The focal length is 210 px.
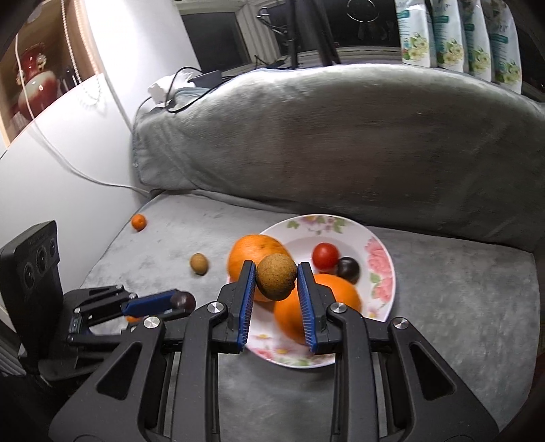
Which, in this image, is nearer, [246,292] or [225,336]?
[225,336]

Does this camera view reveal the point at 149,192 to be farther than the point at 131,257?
Yes

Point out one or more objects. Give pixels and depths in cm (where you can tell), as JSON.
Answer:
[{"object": "small orange", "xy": [138, 221], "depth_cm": 40.6}, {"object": "grey sofa seat", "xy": [459, 289]}, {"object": "brown rough-skinned fruit", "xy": [276, 277], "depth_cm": 11.0}, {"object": "red tomato", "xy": [326, 255], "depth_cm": 21.9}, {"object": "cable", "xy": [74, 170]}]

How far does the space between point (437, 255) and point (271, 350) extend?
8.51 inches

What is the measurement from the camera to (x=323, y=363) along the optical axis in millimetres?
138

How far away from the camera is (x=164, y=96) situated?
32.0 cm

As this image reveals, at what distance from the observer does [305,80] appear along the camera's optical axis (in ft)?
0.602

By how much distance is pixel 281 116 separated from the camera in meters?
0.212

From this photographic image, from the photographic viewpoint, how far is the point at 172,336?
2.50 inches

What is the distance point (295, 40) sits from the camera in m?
0.250

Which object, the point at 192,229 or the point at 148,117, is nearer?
the point at 192,229

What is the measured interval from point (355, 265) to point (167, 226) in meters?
0.357

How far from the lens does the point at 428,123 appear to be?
5.67 inches

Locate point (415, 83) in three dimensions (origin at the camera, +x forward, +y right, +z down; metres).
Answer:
(0.129, 0.128, -0.119)

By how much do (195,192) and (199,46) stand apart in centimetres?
64.8

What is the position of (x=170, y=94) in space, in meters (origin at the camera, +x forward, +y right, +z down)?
(0.308, -0.191, -0.224)

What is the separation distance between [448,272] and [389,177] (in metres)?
0.135

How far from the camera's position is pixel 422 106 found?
0.137m
